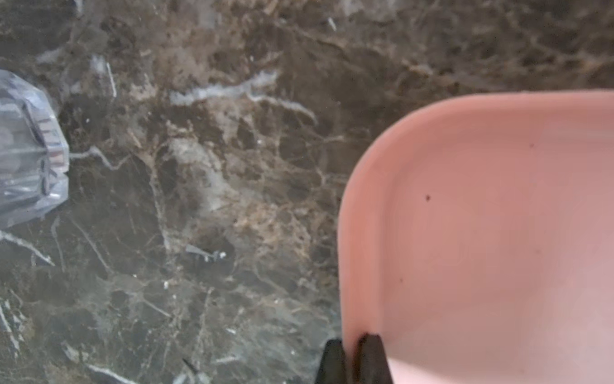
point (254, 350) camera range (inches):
5
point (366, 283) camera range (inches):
3
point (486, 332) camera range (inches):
3
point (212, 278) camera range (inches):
5
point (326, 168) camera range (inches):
4
